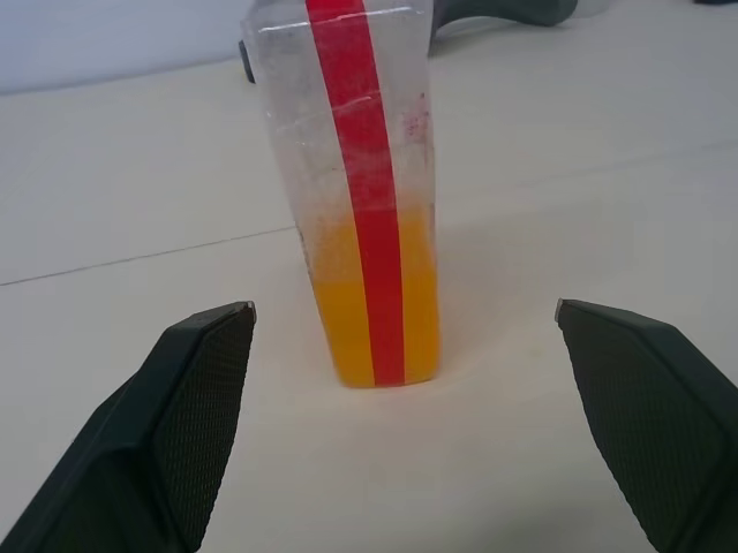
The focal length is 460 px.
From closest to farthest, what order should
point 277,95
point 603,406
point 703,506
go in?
point 703,506 → point 603,406 → point 277,95

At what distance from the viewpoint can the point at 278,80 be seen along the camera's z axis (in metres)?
0.115

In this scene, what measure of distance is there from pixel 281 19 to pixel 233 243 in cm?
17.4

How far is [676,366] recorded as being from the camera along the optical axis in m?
0.067

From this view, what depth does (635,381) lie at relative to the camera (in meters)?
0.074

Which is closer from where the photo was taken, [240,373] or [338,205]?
[240,373]

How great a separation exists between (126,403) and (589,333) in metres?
0.081

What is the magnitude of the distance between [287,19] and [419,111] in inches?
1.53

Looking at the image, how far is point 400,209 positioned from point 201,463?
8.8 centimetres

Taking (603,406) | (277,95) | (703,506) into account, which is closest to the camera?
(703,506)

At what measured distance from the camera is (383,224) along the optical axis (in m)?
0.137

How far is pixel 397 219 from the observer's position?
136 mm

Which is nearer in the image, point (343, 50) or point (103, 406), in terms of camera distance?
point (103, 406)

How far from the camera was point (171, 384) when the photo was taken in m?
0.065

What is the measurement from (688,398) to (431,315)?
3.89 inches

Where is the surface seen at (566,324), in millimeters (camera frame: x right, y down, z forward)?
(43, 10, 99)

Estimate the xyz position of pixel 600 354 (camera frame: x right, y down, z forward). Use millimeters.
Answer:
(44, 14, 86)

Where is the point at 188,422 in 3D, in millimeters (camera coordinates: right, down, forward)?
(-26, 21, 67)

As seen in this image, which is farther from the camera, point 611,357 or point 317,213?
point 317,213

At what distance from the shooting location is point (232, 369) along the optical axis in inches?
3.44

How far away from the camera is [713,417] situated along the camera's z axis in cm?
5.9

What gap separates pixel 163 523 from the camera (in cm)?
6.2
